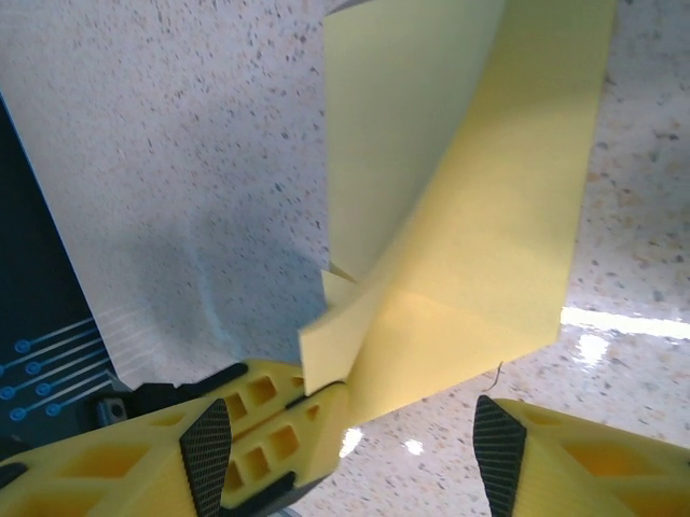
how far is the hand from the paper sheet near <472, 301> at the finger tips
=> It's 7.3 centimeters.
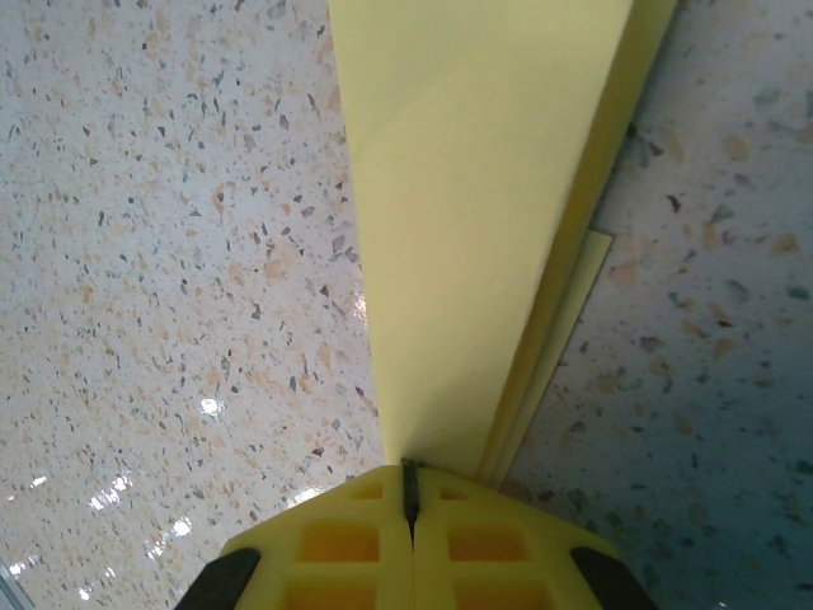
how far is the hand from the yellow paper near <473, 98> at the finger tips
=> It's 6.9 centimeters.
